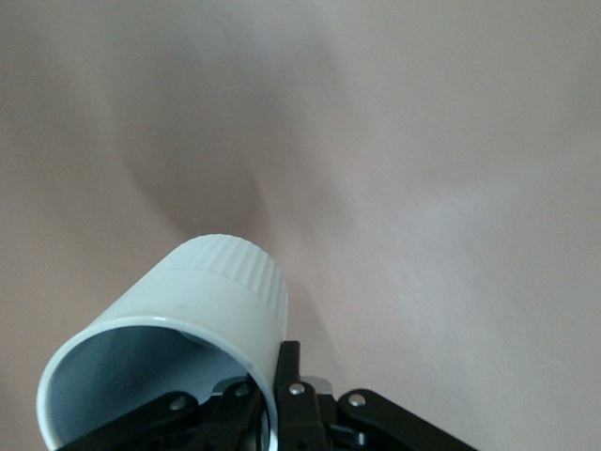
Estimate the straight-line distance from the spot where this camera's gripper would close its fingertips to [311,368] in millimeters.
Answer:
151

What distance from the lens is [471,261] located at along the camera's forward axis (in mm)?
270

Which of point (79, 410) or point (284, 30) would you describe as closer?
point (79, 410)

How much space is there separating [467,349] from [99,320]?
0.870ft

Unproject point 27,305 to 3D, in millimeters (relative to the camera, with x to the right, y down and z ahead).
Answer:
(-243, 70, 318)

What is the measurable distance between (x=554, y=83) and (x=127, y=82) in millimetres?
301

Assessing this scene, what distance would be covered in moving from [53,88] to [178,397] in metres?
0.27

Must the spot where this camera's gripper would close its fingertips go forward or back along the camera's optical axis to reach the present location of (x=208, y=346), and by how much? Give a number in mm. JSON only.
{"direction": "forward", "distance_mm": 39}

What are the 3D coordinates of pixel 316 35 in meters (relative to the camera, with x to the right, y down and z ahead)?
(0.010, -0.132, 0.250)

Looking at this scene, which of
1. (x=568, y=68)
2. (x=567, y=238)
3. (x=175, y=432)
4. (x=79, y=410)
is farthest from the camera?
(x=567, y=238)

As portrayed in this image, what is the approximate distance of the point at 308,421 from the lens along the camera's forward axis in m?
0.10

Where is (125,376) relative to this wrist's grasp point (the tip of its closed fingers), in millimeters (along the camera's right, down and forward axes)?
(-67, 5, -7)

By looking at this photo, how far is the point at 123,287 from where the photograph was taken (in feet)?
1.00

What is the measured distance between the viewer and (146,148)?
0.28 m

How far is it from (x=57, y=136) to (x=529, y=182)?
35.5cm

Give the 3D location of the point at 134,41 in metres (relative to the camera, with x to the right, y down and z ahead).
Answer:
(-0.122, -0.135, 0.262)

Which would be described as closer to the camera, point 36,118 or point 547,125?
point 547,125

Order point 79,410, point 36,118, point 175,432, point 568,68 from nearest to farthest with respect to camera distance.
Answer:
point 175,432
point 79,410
point 568,68
point 36,118

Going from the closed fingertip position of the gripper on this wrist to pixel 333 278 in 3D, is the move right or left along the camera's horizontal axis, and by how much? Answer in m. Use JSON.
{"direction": "right", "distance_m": 0.035}

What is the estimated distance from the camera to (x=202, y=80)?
26.3 cm

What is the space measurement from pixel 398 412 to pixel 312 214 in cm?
18.5

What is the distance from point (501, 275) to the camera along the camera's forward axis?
10.63 inches

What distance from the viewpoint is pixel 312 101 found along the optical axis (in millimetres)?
260

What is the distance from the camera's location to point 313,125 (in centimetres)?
26.3

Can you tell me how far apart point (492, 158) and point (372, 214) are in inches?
3.64

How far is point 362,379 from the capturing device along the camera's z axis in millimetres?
299

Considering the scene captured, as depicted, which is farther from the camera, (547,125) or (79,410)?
(547,125)
